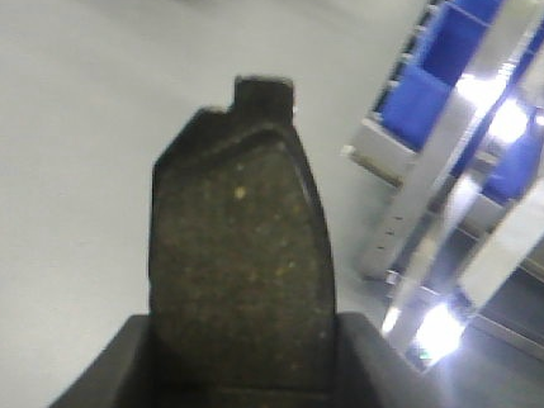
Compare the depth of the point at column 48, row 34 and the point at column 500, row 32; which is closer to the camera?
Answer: The point at column 500, row 32
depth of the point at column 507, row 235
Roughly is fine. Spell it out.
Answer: Sixty-one centimetres
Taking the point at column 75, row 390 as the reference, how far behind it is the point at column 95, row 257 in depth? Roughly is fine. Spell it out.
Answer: One hundred twenty-five centimetres
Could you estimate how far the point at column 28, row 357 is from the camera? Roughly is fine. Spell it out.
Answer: One hundred fifteen centimetres
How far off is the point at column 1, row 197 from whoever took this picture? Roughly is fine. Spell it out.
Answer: One hundred thirty-nine centimetres
